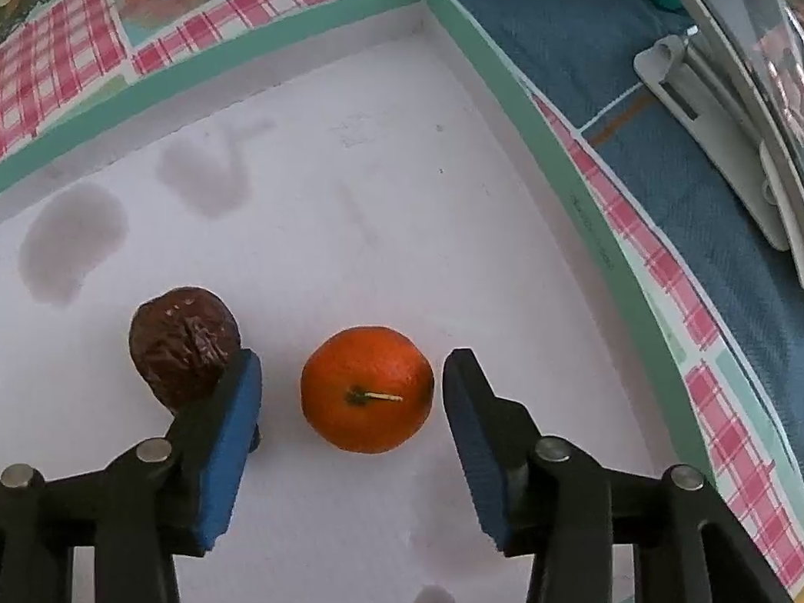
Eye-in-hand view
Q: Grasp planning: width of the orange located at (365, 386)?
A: Looks like 3.6 cm.
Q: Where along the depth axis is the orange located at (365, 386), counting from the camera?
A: It's about 11.7 cm away.
